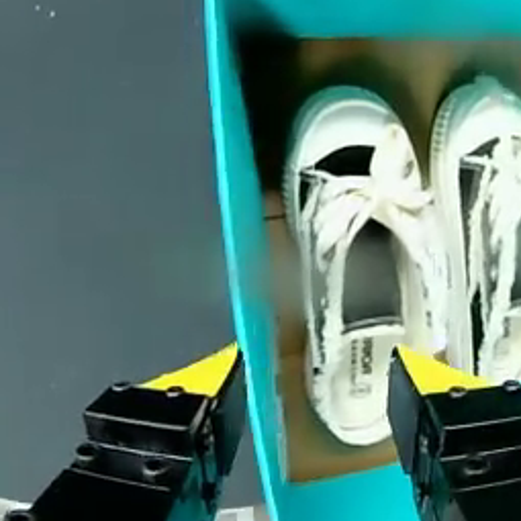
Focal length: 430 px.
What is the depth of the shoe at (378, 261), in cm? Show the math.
Actual size ≈ 8.4 cm
Edge pixels: (303, 272), (439, 254)
Size in pixels = √((439 − 303)² + (272 − 254)²) = 137 px
Depth = focal length × actual size / size in pixels = 430 × 8.4 / 137 = 26.4 cm
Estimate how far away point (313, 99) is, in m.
0.29
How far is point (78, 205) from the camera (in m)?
0.30
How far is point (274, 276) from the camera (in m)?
0.33
